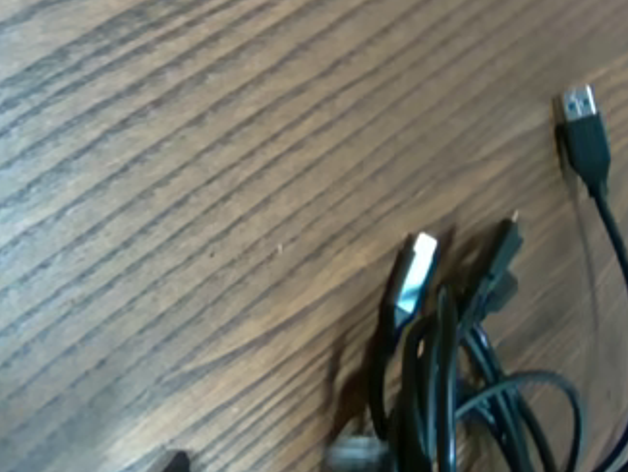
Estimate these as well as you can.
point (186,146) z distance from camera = 0.163 m
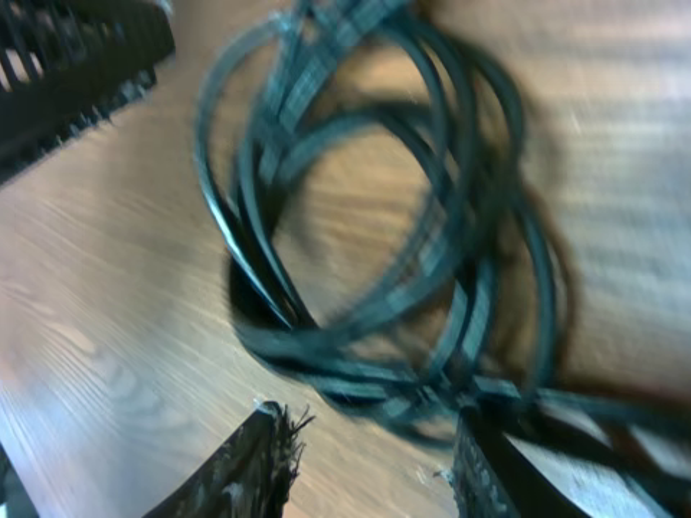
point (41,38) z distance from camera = 0.134 m
